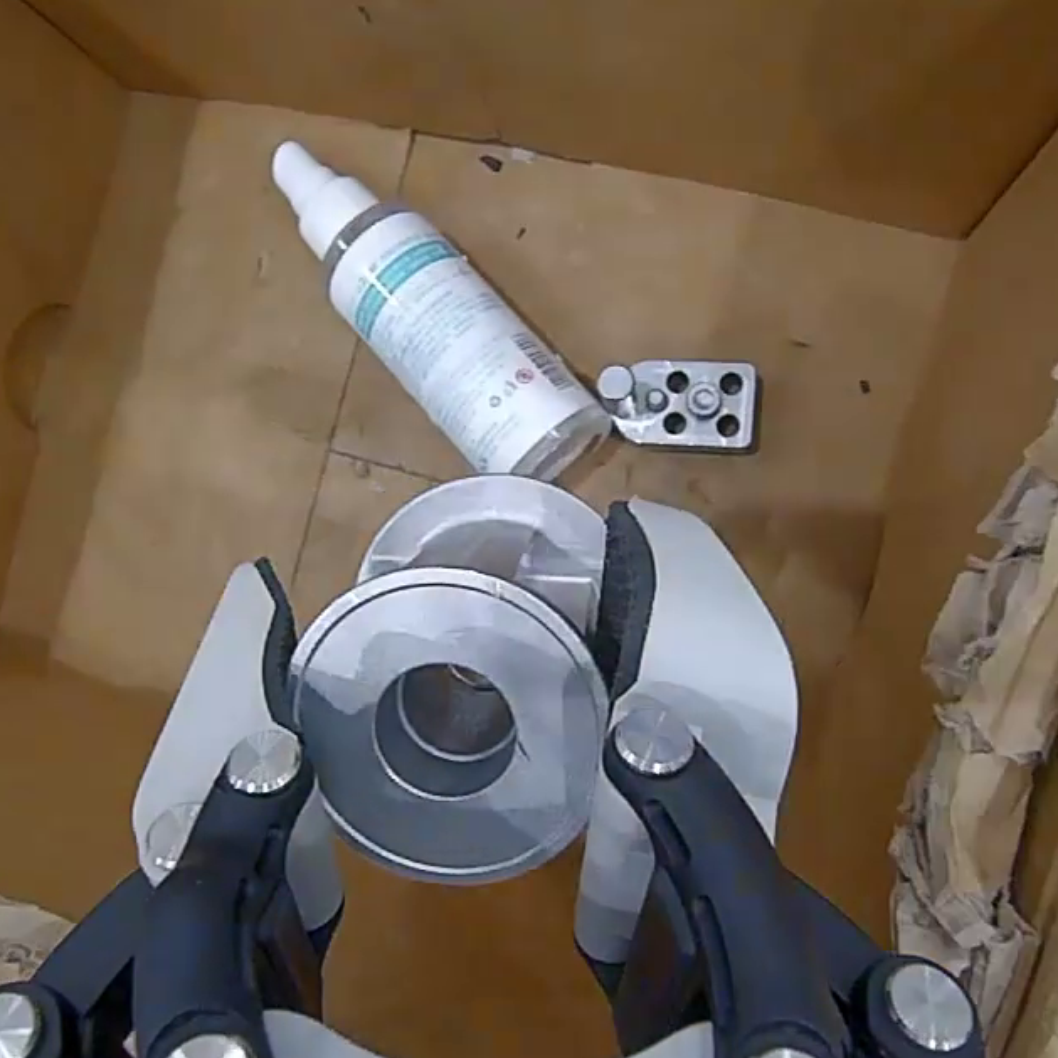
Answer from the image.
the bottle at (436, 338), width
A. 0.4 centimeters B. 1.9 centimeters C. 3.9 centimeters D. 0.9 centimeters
C
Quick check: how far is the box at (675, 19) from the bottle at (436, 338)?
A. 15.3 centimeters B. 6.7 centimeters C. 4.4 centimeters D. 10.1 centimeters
D
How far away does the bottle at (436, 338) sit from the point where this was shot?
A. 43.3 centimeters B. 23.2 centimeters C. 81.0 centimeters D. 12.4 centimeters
B
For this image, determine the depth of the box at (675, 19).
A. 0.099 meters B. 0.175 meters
B
